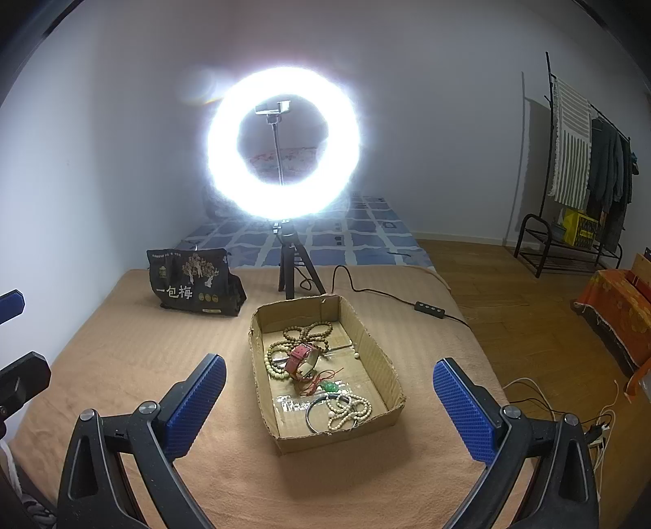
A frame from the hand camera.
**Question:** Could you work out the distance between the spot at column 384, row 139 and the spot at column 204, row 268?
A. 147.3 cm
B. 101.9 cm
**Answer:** A. 147.3 cm

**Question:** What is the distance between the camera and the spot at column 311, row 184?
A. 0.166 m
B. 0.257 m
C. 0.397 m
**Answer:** C. 0.397 m

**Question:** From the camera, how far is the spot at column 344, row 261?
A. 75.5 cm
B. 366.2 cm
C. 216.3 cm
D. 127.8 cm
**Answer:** A. 75.5 cm

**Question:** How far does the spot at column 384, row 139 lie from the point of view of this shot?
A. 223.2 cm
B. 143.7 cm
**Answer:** B. 143.7 cm

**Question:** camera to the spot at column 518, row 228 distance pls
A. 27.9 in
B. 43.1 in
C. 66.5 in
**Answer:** C. 66.5 in

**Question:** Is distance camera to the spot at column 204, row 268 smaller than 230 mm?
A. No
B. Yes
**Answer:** A. No

